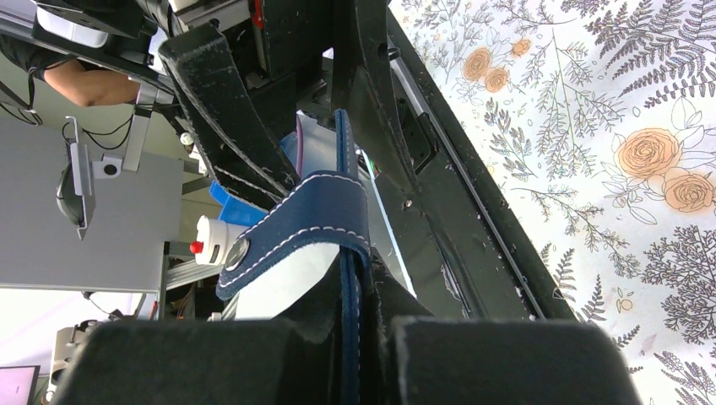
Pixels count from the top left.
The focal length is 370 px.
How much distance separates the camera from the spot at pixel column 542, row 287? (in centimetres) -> I'd say 32.7cm.
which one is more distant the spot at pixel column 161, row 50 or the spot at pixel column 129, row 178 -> The spot at pixel column 129, row 178, I'd say.
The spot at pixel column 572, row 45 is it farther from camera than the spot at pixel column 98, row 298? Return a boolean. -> False
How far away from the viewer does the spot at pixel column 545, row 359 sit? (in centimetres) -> I'd estimate 3.1cm.
